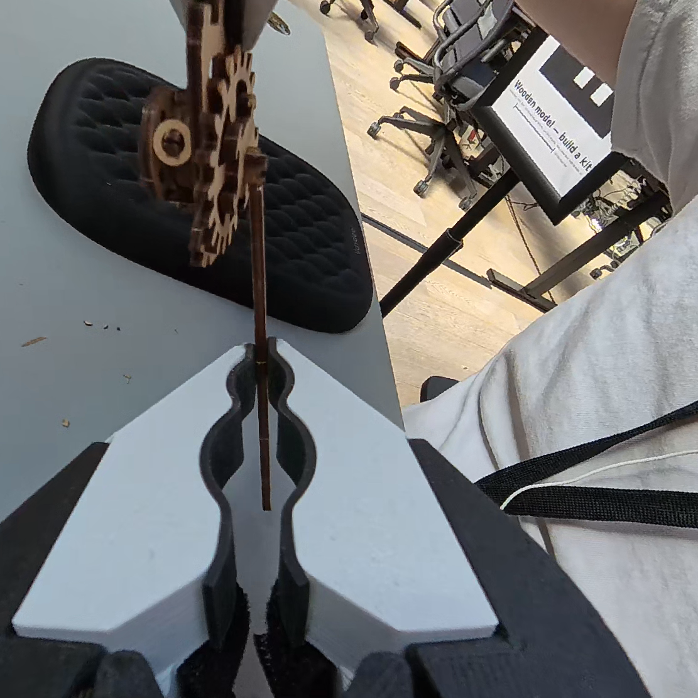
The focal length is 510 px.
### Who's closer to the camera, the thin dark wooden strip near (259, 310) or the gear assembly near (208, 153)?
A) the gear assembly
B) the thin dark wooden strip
A

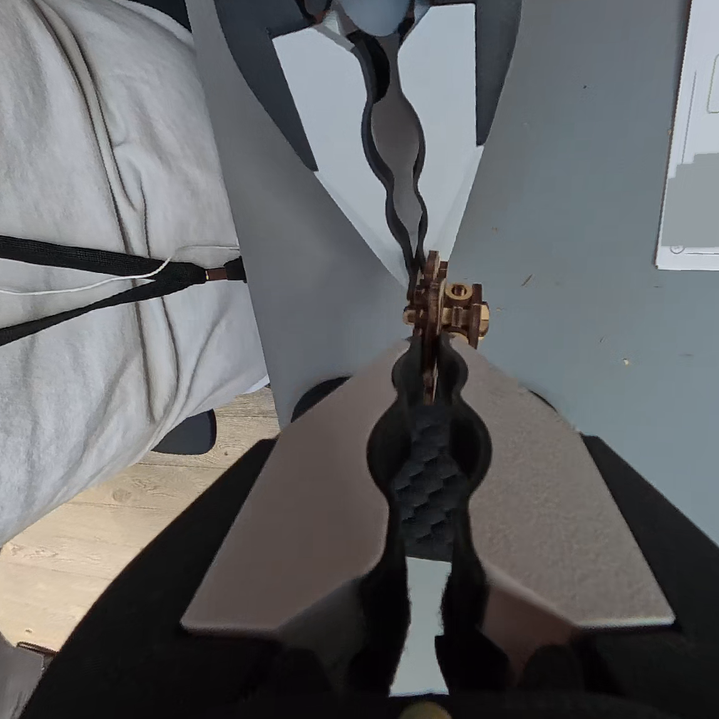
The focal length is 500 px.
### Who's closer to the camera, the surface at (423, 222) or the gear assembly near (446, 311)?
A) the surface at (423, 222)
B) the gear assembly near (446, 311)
B

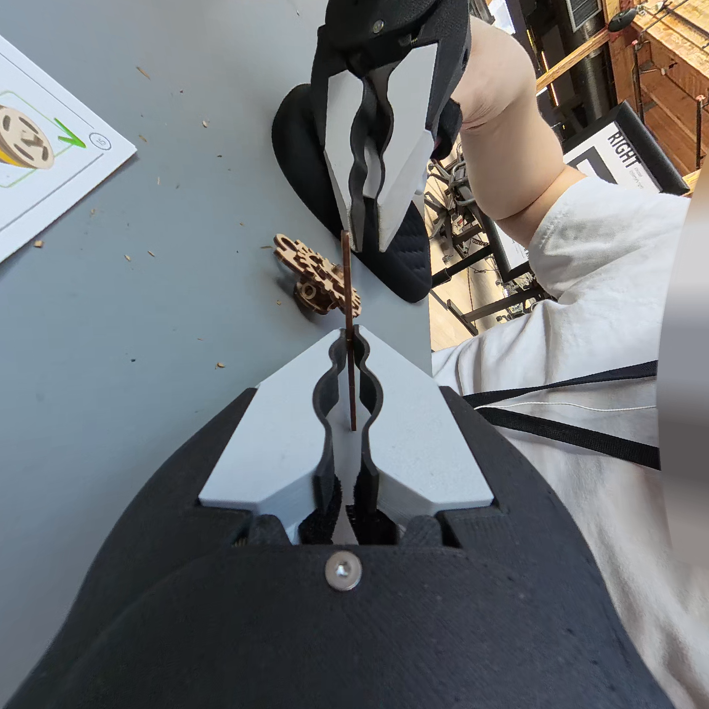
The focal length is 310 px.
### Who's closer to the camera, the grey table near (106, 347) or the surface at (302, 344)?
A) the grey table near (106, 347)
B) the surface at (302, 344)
A

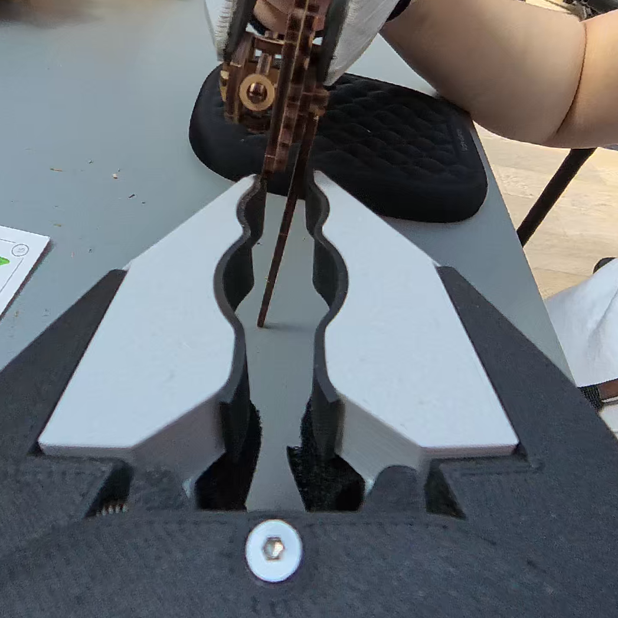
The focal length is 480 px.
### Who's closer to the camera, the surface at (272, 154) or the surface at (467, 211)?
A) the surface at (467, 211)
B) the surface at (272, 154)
B

